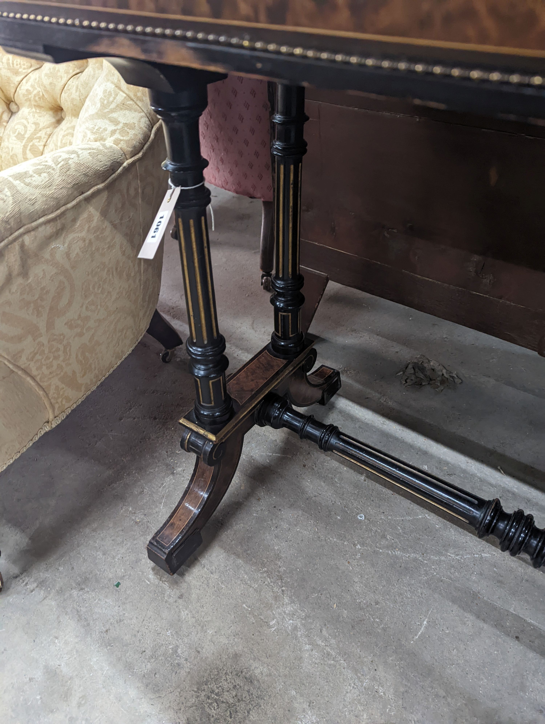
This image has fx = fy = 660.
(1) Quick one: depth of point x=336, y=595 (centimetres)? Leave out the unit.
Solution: 87.2
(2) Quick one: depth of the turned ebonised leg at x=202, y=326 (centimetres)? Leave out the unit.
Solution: 78.4
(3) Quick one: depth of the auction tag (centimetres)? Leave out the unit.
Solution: 69.8
